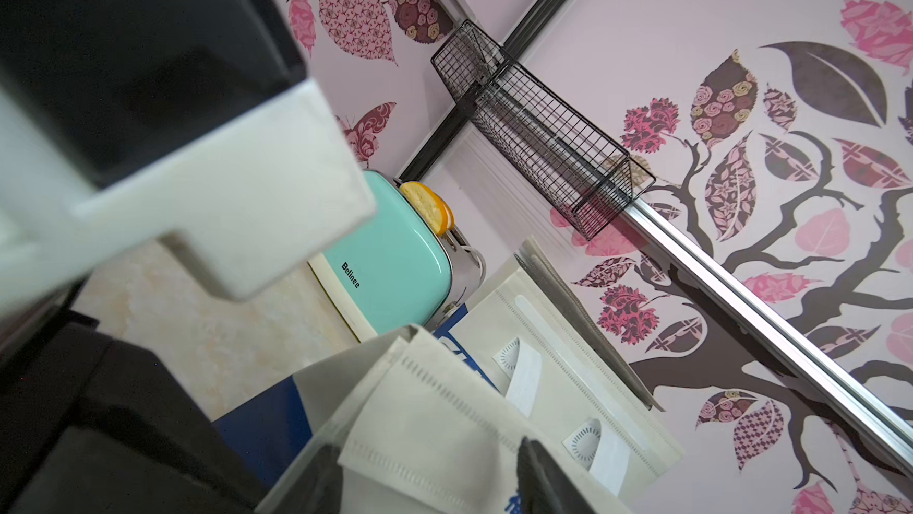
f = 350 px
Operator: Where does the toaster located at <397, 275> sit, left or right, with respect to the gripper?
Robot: left
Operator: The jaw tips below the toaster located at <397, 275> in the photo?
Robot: yes
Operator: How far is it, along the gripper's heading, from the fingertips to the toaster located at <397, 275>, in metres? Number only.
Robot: 0.388
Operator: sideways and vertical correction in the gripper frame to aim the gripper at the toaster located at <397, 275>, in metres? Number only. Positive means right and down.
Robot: (-0.049, 0.157)
